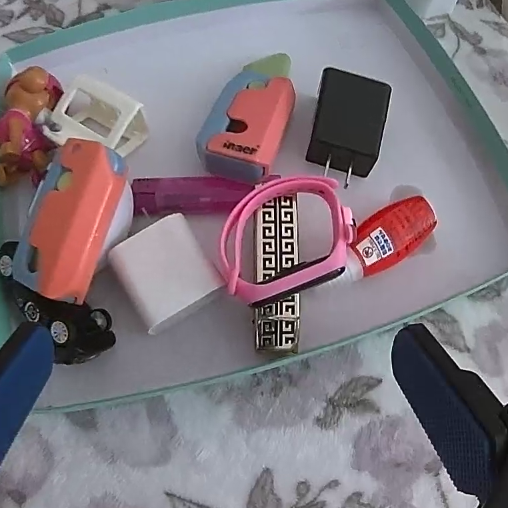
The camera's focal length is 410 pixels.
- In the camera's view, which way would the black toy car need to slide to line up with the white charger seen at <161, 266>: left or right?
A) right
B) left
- A
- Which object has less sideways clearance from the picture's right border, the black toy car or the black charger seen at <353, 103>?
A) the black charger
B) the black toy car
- A
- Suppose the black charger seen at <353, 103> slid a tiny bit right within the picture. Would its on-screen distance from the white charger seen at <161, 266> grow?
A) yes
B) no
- A
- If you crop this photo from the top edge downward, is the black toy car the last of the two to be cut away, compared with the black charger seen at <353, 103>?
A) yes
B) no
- A
